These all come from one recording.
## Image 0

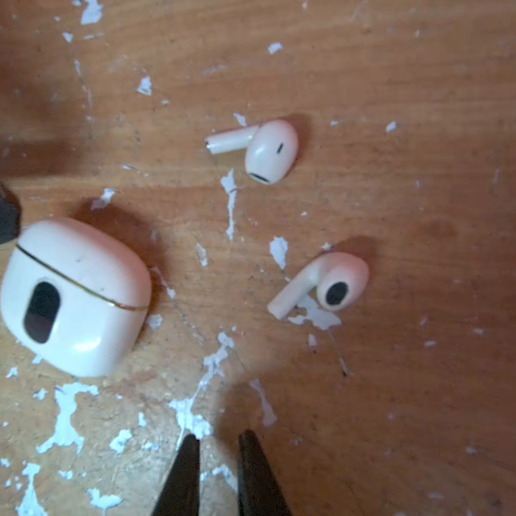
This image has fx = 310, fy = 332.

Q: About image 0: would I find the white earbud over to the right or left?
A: Right
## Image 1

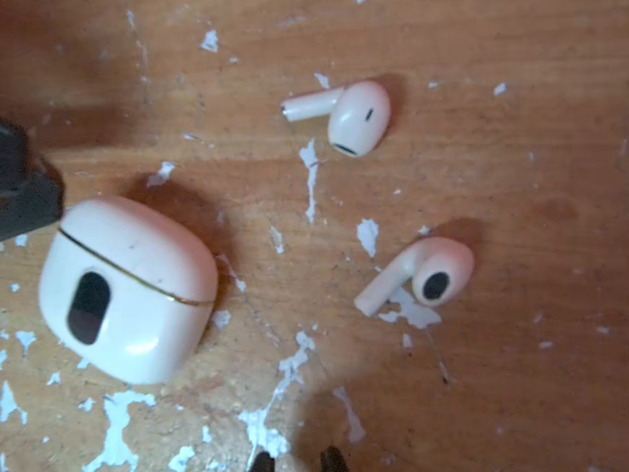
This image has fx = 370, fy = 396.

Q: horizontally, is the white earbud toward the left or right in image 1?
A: Right
